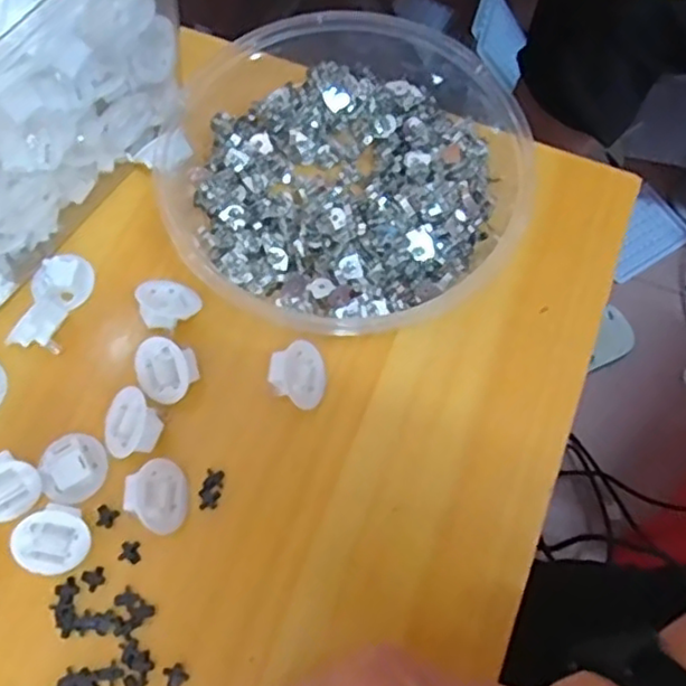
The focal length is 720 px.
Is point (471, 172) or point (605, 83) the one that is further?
point (605, 83)

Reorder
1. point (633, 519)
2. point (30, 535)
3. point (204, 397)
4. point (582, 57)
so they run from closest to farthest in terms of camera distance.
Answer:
point (30, 535), point (204, 397), point (582, 57), point (633, 519)

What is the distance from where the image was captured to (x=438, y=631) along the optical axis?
32.6cm

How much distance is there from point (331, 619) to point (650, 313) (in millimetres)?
696

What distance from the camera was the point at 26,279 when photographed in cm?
37.8

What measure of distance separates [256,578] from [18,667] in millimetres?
109

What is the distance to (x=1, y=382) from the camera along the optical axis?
0.361m

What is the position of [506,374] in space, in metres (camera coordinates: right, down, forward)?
(0.082, 0.015, 0.368)

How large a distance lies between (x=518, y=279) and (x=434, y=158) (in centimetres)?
7.9

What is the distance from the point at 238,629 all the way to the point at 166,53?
0.284 meters

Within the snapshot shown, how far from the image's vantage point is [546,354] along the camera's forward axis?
1.224 feet

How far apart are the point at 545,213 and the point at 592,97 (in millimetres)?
245

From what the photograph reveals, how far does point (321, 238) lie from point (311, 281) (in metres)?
0.026

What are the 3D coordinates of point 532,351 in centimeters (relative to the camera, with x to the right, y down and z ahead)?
(9.7, 0.4, 37.3)

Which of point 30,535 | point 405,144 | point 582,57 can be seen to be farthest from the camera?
point 582,57

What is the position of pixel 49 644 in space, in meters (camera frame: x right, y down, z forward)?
(-0.129, 0.132, 0.321)

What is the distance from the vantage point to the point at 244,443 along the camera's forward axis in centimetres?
35.3

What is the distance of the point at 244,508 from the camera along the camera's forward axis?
1.132 feet

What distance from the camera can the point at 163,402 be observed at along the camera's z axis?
0.352 m

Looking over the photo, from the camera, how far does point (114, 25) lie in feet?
1.010

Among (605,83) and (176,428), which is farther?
(605,83)

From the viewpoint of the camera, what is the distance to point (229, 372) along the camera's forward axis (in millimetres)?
362

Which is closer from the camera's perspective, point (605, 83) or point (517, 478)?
point (517, 478)
